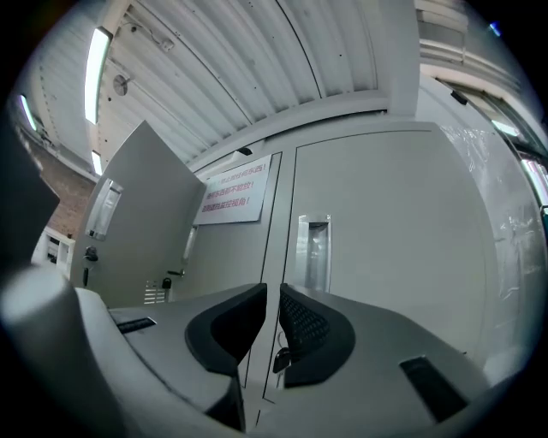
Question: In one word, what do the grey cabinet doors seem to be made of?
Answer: Metal

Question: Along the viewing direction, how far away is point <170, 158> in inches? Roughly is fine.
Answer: 10 inches

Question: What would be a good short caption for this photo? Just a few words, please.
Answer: Gripper facing grey cabinet doors

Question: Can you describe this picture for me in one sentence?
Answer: A fisheye view past a gripper's dark-tipped jaws shows grey cabinet doors, one of them swung open, with a white sign in red lettering beneath a ribbed ceiling.

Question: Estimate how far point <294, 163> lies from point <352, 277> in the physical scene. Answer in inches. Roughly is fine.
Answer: 8 inches

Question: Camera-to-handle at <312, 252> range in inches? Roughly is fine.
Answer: 6 inches

